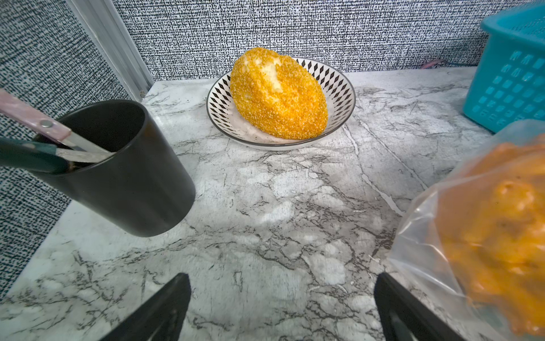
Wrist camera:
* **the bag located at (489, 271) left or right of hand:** right
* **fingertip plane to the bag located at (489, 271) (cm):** 1
